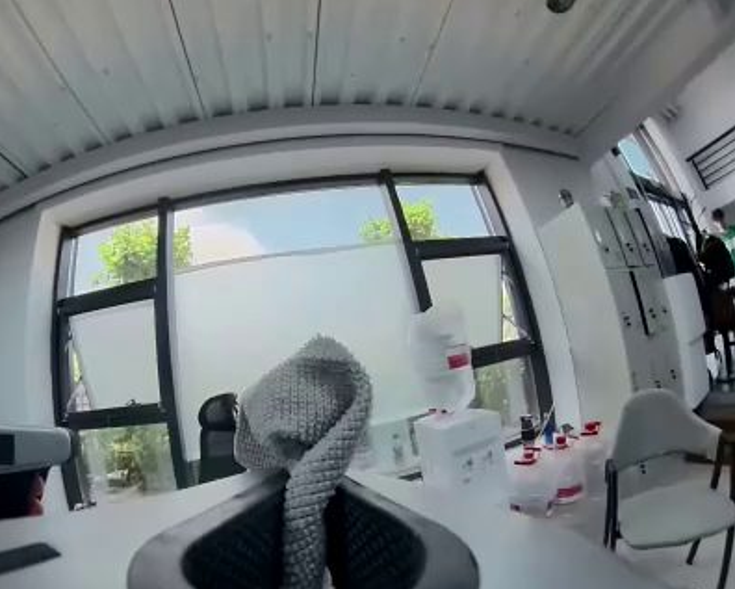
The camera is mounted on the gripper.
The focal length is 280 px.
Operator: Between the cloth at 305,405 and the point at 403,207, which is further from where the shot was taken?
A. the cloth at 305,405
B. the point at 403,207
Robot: B. the point at 403,207
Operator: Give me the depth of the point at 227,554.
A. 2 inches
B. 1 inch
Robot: A. 2 inches
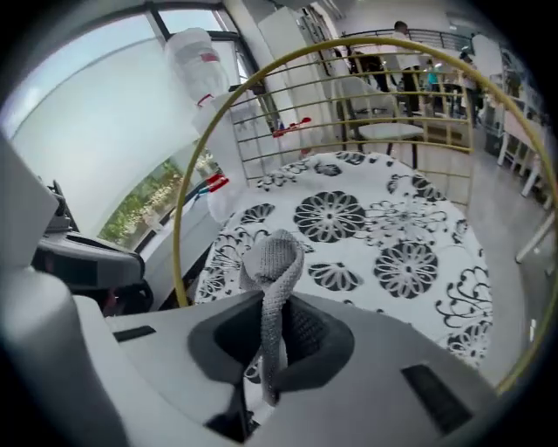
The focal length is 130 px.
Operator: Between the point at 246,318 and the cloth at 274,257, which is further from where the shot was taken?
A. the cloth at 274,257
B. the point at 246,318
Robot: A. the cloth at 274,257
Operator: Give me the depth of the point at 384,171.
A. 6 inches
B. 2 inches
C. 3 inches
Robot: A. 6 inches
